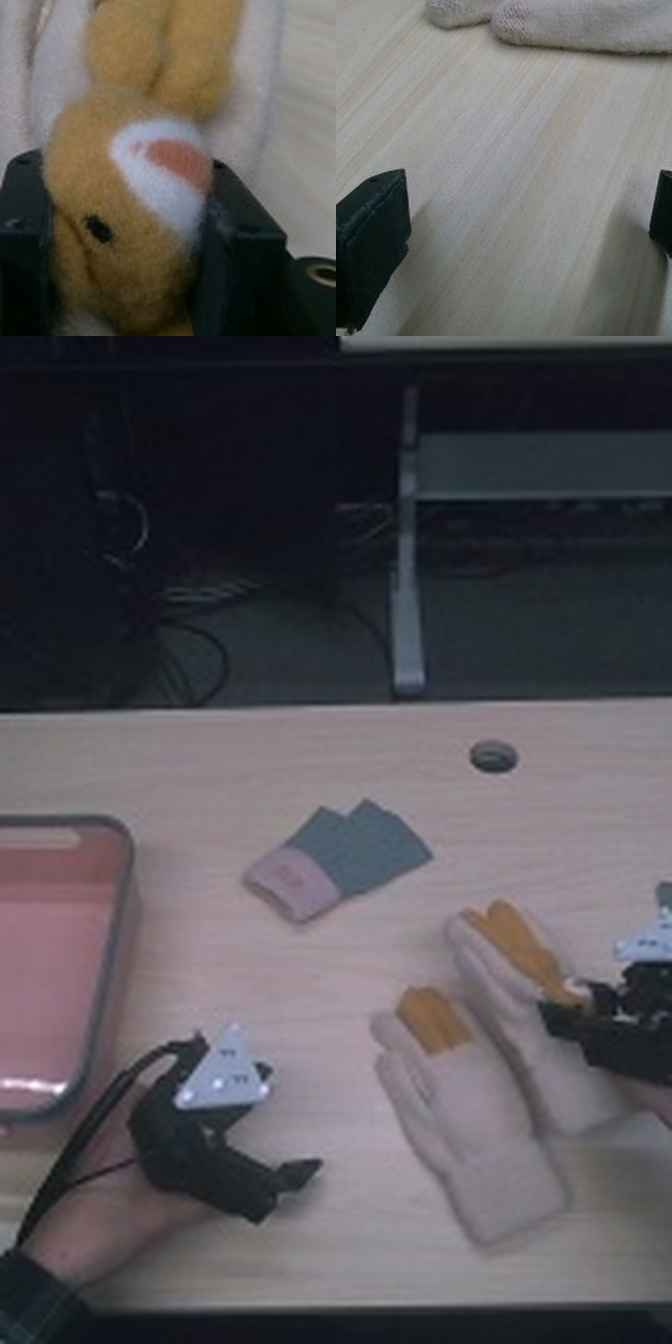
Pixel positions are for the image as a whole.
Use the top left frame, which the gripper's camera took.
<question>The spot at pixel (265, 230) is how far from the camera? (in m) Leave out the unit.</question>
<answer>0.077</answer>
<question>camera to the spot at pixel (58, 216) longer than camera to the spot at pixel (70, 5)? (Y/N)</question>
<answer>N.</answer>
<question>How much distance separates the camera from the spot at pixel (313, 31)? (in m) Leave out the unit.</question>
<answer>0.249</answer>
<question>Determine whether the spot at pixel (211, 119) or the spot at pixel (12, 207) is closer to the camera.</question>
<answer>spot at pixel (12, 207)</answer>
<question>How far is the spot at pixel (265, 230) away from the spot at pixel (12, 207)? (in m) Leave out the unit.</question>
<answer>0.038</answer>
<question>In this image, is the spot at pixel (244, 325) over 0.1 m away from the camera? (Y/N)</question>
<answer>N.</answer>
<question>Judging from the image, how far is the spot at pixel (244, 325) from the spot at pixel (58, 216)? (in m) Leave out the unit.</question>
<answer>0.034</answer>
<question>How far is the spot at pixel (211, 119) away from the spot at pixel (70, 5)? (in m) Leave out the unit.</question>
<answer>0.046</answer>
